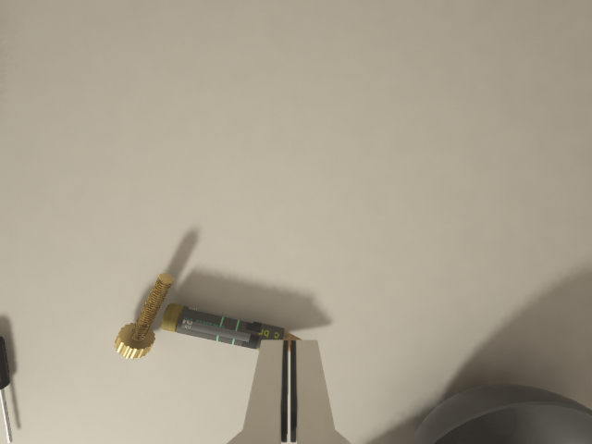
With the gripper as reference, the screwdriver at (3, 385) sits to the left.
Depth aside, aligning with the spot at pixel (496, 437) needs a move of 17 cm right and 18 cm down.
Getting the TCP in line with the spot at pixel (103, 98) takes 11 cm left and 9 cm up.
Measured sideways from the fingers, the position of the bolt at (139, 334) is 10 cm left.
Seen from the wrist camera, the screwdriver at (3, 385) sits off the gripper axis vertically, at 11 cm down.
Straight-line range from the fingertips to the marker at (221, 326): 11 cm.
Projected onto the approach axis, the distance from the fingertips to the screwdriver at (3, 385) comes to 9 cm.
